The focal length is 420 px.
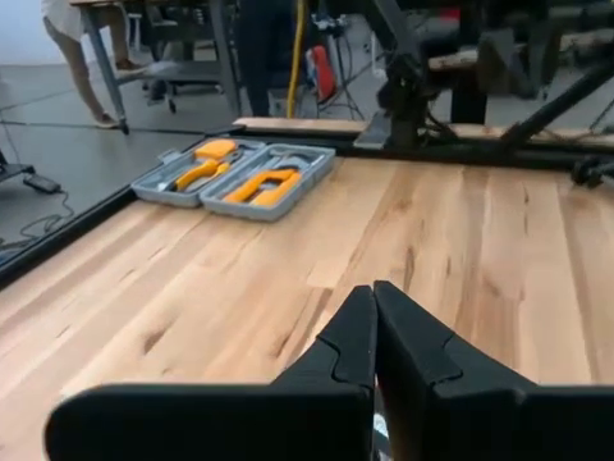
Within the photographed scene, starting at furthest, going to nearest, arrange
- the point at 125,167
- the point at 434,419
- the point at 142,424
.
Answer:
the point at 125,167 > the point at 434,419 > the point at 142,424

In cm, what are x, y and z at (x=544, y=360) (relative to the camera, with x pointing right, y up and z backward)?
(18.9, -10.3, -31.7)

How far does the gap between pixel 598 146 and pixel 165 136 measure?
305.3 cm

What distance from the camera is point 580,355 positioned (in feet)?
1.042

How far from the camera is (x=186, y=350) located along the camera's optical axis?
36.6 cm

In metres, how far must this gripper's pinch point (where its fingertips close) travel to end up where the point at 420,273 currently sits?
0.335

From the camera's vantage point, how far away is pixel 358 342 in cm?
7.1

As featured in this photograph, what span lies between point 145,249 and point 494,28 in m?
0.462

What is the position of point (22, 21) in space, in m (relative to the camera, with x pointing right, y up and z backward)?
(-2.992, 2.204, -4.523)

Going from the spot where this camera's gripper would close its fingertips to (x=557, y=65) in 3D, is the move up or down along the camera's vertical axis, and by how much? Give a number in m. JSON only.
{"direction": "up", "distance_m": 0.183}

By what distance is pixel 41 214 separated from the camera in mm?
2241

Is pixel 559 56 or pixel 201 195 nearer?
pixel 559 56

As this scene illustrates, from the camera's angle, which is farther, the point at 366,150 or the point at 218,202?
the point at 366,150

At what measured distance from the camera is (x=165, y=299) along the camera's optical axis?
1.408 feet

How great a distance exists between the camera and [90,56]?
128.96 inches

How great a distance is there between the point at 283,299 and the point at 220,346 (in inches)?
3.05

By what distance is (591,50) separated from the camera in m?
0.396

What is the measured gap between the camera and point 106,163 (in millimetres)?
2809

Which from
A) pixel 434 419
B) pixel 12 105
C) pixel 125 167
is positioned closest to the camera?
pixel 434 419

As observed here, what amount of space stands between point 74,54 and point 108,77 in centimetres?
26.7

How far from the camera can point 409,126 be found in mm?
638

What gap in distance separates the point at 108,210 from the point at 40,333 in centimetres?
24.5

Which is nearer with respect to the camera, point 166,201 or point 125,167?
point 166,201

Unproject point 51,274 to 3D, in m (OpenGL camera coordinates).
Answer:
(-0.291, -0.051, -0.487)

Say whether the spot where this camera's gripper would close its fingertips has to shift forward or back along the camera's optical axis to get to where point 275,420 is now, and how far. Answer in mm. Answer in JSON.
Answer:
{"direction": "back", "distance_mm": 74}

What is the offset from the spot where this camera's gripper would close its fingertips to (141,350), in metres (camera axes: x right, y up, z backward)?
(-0.161, -0.085, -0.261)

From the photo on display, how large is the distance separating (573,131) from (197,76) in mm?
3057
